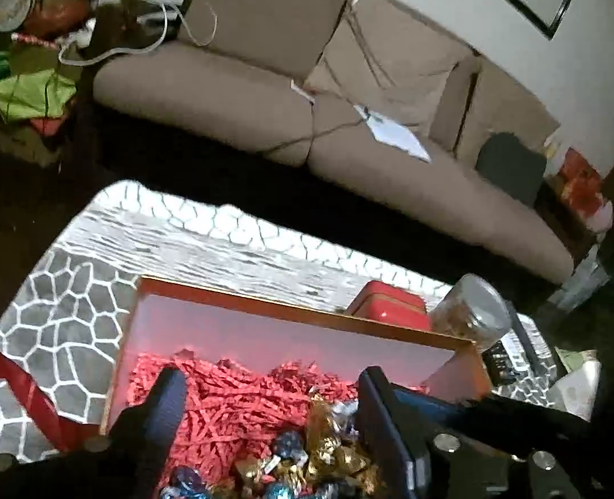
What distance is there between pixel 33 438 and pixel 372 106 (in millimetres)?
1302

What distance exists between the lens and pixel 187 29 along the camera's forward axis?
108.3 cm

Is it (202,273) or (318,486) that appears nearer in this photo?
(318,486)

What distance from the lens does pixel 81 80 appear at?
29.33 inches

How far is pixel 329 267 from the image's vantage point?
1.487ft

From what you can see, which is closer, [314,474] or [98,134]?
[314,474]

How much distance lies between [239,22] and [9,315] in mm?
1257

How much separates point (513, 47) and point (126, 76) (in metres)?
1.719

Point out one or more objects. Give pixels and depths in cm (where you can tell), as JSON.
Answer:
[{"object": "orange-rimmed box", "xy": [296, 313], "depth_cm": 19.9}, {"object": "red tin", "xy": [389, 304], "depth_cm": 32.9}, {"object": "clear jar", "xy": [473, 311]}, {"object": "sofa", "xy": [330, 92], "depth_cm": 117.6}]

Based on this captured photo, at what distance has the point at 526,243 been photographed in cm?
109.6

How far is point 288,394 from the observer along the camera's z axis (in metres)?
0.220

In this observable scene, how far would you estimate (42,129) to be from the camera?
817 millimetres

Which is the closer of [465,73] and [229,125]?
[229,125]

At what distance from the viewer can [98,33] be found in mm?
672

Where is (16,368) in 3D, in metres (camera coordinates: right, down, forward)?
(-0.226, 0.088, 0.192)

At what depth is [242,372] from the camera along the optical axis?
0.731ft

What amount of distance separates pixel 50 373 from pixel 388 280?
426 mm

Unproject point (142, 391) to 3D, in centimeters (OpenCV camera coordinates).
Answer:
(-9.9, 8.5, 18.4)
